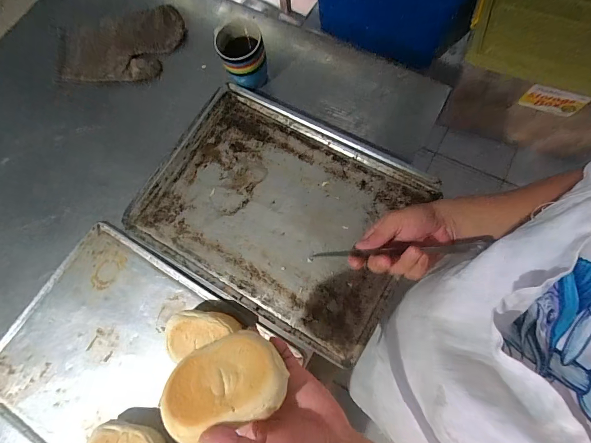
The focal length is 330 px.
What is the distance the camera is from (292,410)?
32.1 centimetres

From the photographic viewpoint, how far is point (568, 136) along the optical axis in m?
1.315

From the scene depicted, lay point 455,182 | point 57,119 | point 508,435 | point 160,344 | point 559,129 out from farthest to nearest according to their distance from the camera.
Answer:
point 455,182 > point 559,129 > point 57,119 > point 160,344 > point 508,435

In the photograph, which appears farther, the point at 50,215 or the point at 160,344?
the point at 50,215

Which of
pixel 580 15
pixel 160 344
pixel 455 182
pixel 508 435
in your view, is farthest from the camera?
pixel 455 182

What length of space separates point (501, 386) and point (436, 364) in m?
0.056

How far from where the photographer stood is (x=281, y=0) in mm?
1851

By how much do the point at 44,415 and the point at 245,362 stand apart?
1.470 ft

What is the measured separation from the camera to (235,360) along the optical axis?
1.042ft

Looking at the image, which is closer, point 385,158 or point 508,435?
point 508,435

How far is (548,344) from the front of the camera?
0.230m

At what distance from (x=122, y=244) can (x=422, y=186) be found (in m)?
0.542

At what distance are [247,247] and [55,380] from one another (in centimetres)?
38.1

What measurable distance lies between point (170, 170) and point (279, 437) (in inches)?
18.71

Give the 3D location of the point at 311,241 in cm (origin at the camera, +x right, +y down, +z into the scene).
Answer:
(2.7, 3.4, 55.4)

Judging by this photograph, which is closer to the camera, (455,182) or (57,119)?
(57,119)

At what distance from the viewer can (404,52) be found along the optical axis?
5.227 ft

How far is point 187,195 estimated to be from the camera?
60.1 cm

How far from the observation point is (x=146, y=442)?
1.553ft

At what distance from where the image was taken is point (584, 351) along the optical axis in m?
0.200

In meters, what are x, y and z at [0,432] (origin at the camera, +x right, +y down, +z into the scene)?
(-0.470, 0.336, 0.526)

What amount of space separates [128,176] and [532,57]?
1356 mm

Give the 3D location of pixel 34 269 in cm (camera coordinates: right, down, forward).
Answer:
(-47.2, 8.7, 59.8)
